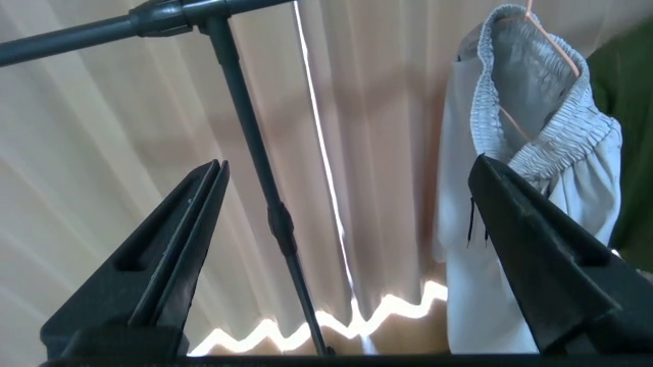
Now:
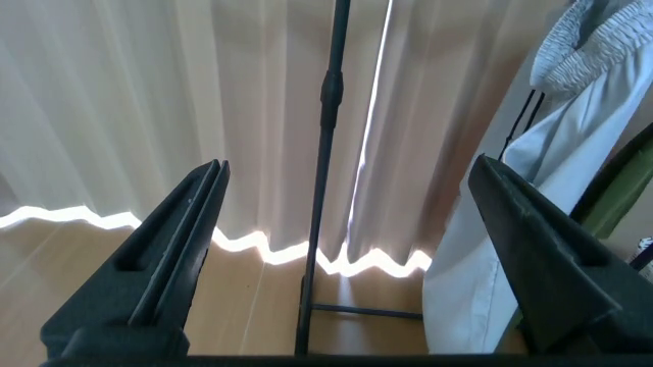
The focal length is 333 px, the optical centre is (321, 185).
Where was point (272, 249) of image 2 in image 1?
[284, 334]
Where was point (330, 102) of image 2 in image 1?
[282, 234]
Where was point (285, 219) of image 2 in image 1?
[286, 303]
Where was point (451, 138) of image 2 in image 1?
[418, 178]
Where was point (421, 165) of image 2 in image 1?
[400, 212]
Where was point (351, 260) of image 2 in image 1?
[366, 317]
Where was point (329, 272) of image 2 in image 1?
[349, 337]
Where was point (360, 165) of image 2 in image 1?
[341, 234]
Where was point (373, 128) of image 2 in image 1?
[339, 196]
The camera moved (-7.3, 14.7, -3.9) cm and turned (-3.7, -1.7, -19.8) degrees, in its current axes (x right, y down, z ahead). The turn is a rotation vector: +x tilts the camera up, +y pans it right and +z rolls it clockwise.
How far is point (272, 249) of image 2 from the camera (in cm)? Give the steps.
In image 1: (284, 334)
Lens distortion: small
Corrected for the turn = (284, 334) rotated by (3.7, 1.7, 19.8) degrees = (251, 290)
Parallax in y = 290 - 249 = 41 px
Pixels from centre = 290 - 185 = 105 px
Depth = (focal length * move down - pixels from centre * move ahead) / parallax = (333 * 14.7 - 105 * (-3.9)) / 41 = (4895.1 - (-409.5)) / 41 = 5304.6 / 41 = 129.4 cm
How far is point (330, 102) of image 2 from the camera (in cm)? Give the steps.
In image 1: (282, 234)
Lens distortion: small
Corrected for the turn = (282, 234) rotated by (3.7, 1.7, 19.8) degrees = (282, 198)
Parallax in y = 198 - 102 = 96 px
Pixels from centre = 198 - 185 = 13 px
Depth = (focal length * move down - pixels from centre * move ahead) / parallax = (333 * 14.7 - 13 * (-3.9)) / 96 = (4895.1 - (-50.7)) / 96 = 4945.8 / 96 = 51.5 cm
